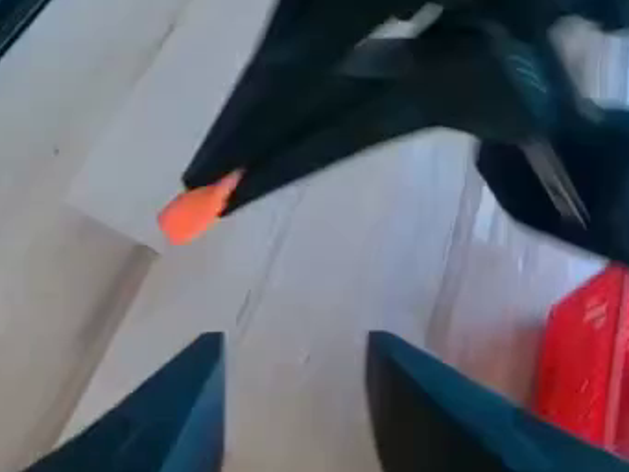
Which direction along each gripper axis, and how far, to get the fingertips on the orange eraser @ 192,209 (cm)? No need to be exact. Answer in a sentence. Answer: The move that takes the tool tip to the orange eraser @ 192,209, in its own frame, is 3cm left, 1cm up and 6cm forward.
